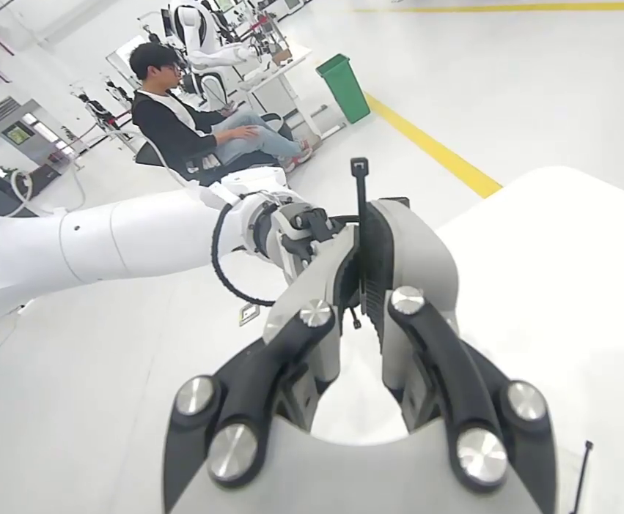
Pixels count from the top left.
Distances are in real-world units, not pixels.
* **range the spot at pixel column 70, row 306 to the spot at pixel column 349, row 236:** 3.7 meters
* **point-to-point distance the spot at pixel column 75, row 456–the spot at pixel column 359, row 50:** 4.1 meters
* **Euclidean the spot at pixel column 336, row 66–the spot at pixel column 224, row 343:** 2.0 meters
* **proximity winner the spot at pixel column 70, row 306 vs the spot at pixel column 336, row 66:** the spot at pixel column 336, row 66
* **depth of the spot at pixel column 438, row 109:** 2.0 meters
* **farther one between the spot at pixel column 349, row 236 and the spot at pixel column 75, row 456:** the spot at pixel column 75, row 456
